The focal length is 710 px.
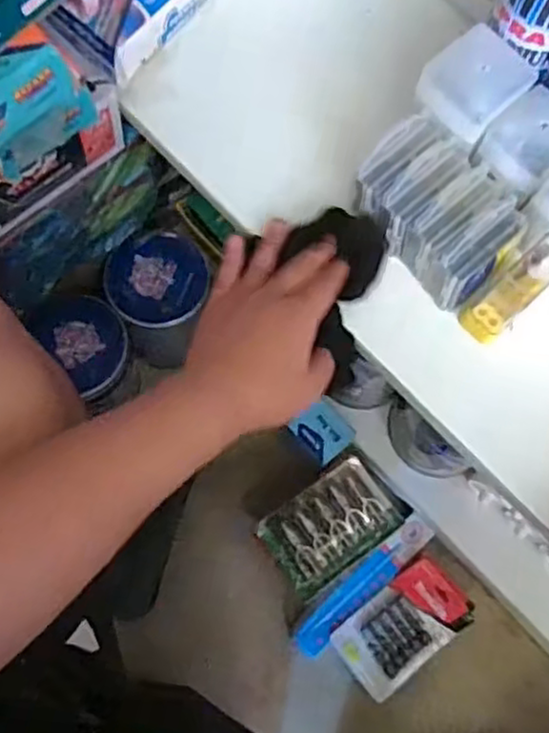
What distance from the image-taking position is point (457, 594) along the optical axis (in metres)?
0.82

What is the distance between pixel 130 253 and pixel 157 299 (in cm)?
5.9

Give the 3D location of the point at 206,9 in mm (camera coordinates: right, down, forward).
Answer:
(-59, -307, 603)

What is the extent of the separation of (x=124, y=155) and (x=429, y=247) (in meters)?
0.30

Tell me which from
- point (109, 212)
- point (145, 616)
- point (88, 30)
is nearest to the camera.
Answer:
point (88, 30)

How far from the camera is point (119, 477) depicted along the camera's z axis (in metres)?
0.40

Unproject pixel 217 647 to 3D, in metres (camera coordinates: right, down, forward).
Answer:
(-0.064, 0.311, 0.781)

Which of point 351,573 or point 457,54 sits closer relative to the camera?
point 457,54

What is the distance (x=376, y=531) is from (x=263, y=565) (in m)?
0.15

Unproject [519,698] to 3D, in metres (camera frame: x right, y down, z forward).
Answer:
(0.260, 0.353, 0.766)

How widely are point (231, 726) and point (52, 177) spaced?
440mm

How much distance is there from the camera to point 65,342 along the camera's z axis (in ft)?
2.36

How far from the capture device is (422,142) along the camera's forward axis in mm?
525

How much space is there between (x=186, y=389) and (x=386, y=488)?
1.487 ft

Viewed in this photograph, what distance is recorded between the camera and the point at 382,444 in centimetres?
84.6

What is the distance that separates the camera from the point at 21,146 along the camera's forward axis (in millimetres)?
487

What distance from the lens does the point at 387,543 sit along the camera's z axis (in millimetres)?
834

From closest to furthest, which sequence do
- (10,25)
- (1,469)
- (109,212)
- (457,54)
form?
1. (1,469)
2. (10,25)
3. (457,54)
4. (109,212)

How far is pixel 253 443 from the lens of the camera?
844mm

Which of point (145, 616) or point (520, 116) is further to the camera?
point (145, 616)

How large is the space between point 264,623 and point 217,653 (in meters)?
0.06

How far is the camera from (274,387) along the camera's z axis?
47.0 centimetres
